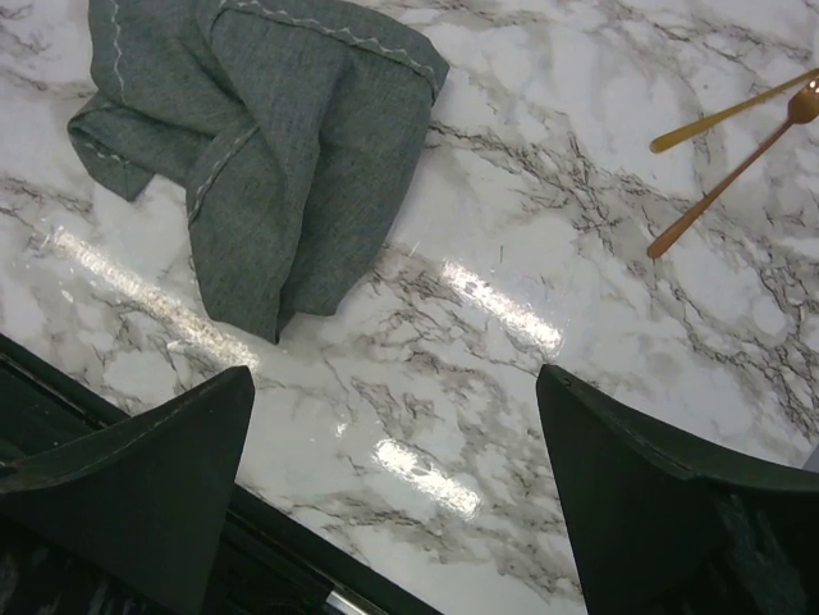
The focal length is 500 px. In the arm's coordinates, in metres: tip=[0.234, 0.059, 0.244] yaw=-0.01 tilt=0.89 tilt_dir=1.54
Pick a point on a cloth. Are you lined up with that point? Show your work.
Cloth: pixel (283, 109)
Where the gripper would land if lowered straight down: (395, 341)
Offset right in the image ≈ -0.067 m
Offset up in the image ≈ 0.146 m
Image right, in the arm's axes = (cos(yaw), sin(yaw)) = (cos(-0.01), sin(-0.01)) = (1.000, -0.010)
Image up, in the arm's axes = (-sin(yaw), cos(yaw)) = (0.010, 1.000)
Move = offset right × image right + offset up × image up = -0.067 × (1.000, -0.010) + 0.146 × (0.010, 1.000) = (-0.066, 0.147) m
New position = tip + move = (0.234, 0.059) + (-0.066, 0.147) = (0.168, 0.206) m
Length of the move = √((-0.066)² + 0.147²) = 0.161 m
Lined up (within 0.02 m)? 0.161 ≥ 0.02, so no
